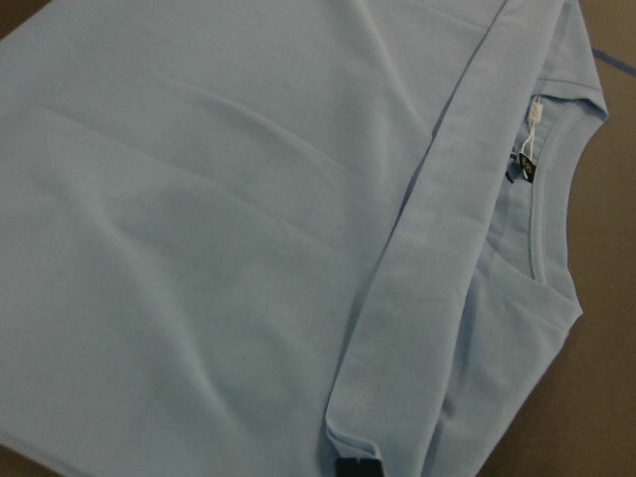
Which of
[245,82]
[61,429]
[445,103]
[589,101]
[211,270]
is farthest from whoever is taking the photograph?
[589,101]

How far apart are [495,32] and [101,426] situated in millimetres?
361

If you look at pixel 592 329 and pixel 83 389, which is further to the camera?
pixel 592 329

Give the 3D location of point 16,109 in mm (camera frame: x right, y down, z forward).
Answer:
(-164, -69, 248)

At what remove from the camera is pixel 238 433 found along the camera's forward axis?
194 millimetres

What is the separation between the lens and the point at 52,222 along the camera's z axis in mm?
223

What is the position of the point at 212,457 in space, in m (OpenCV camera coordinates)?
(-0.044, 0.091, 0.188)

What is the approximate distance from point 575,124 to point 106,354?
1.064 feet

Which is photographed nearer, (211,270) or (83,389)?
(83,389)

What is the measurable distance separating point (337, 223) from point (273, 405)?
0.100 metres

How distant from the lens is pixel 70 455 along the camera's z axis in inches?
7.12

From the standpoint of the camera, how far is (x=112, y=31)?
28.4cm

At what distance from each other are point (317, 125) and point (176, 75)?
9.1 cm

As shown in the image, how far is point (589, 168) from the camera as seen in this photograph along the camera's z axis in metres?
0.305

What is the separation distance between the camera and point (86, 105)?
10.14 inches

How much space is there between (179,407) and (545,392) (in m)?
0.176

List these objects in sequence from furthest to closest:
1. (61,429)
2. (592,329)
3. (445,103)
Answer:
(445,103) → (592,329) → (61,429)

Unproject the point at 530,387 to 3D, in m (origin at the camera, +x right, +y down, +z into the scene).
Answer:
(0.105, 0.074, 0.228)

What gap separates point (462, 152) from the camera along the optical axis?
0.288m

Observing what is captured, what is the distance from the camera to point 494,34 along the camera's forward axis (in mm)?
348

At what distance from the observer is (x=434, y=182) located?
274 millimetres

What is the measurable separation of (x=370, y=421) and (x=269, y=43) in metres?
0.239

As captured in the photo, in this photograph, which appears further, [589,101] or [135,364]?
[589,101]
